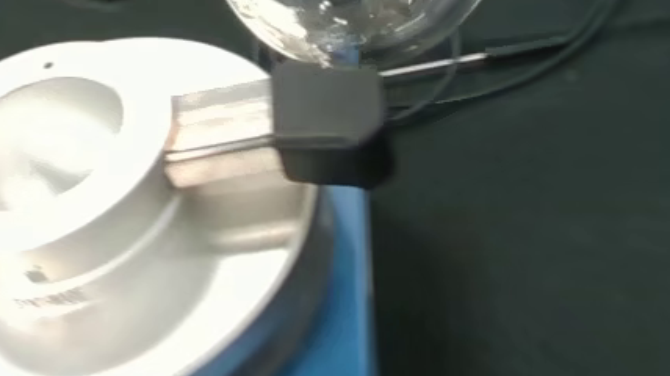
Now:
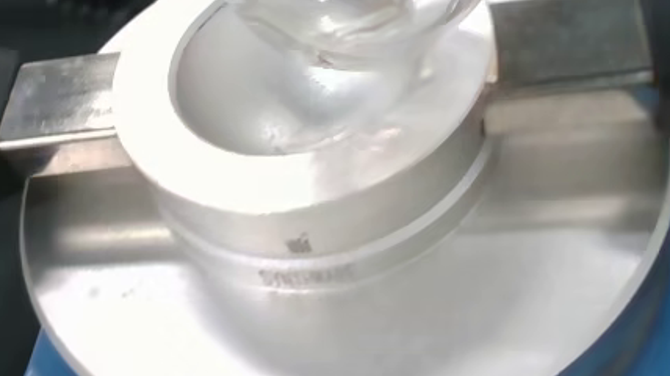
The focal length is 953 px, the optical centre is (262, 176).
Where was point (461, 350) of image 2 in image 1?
[155, 342]
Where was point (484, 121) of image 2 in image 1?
[168, 178]
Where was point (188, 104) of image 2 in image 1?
out of view
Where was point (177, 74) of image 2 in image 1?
out of view
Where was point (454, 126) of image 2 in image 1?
[143, 181]
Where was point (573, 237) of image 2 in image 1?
[241, 257]
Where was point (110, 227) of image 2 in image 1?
out of view
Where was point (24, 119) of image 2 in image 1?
out of view
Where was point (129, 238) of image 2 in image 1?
out of view
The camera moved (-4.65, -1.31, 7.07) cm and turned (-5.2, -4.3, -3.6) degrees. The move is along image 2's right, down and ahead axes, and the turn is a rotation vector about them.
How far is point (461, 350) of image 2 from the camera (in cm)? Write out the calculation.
In image 1: (155, 342)
Lens distortion: small
Without the rotation = (155, 342) rotated by (5.2, 4.3, 3.6) degrees = (220, 249)
Disparity in x = 220 - 461 = -241 px
Pixels from centre = 220 - 262 = -42 px
Depth = (focal length * move right - pixels from centre * move ahead) / disparity = (953 * (-4.65) - (-42) * 7.07) / (-241) = (-4431.45 - (-296.94)) / (-241) = -4134.51 / (-241) = 17.2 cm
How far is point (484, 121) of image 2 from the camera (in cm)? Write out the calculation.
In image 1: (168, 178)
Lens distortion: small
Without the rotation = (168, 178) rotated by (5.2, 4.3, 3.6) degrees = (242, 88)
Disparity in x = 242 - 484 = -242 px
Pixels from centre = 242 - 262 = -20 px
Depth = (focal length * move right - pixels from centre * move ahead) / disparity = (953 * (-4.65) - (-20) * 7.07) / (-242) = (-4431.45 - (-141.4)) / (-242) = -4290.05 / (-242) = 17.7 cm
